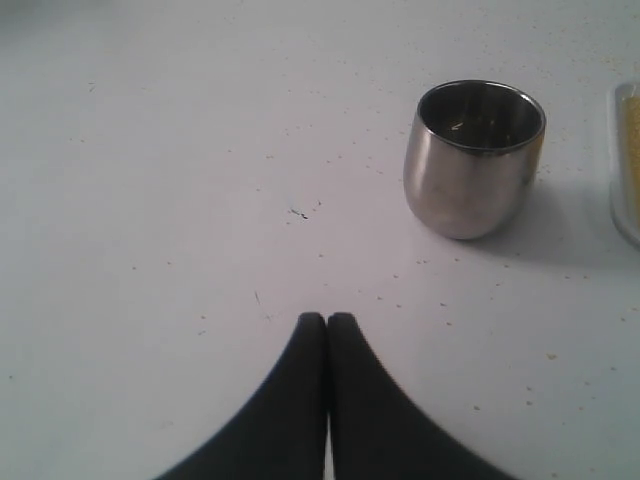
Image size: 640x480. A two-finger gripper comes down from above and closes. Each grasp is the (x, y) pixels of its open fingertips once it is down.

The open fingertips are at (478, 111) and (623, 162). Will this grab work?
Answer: No

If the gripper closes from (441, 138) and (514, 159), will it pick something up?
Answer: No

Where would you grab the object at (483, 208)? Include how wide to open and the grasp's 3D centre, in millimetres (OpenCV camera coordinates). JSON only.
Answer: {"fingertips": [[392, 143], [555, 171]], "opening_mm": 90, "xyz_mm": [87, -35, 282]}

